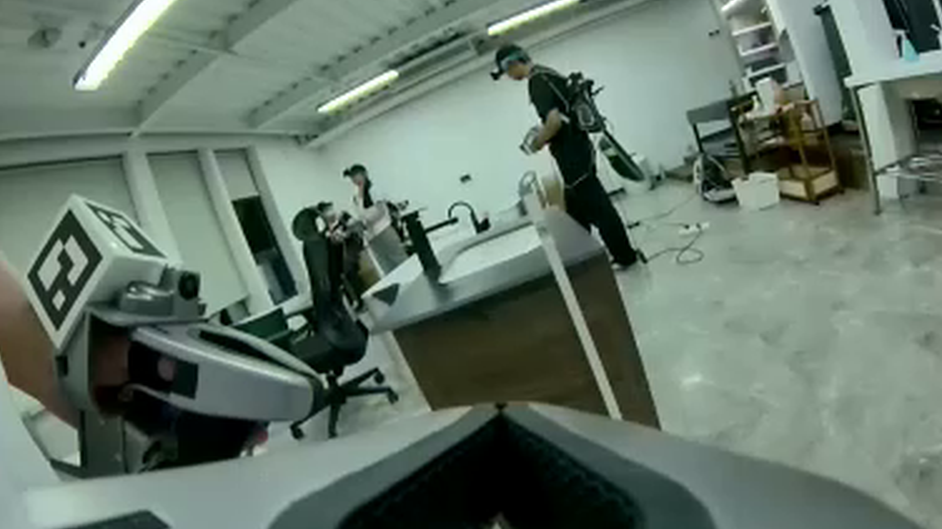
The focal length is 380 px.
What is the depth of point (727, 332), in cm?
142.4
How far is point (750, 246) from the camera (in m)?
2.072
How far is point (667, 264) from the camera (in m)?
2.336
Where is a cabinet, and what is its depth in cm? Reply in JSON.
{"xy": [509, 324], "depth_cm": 73.3}
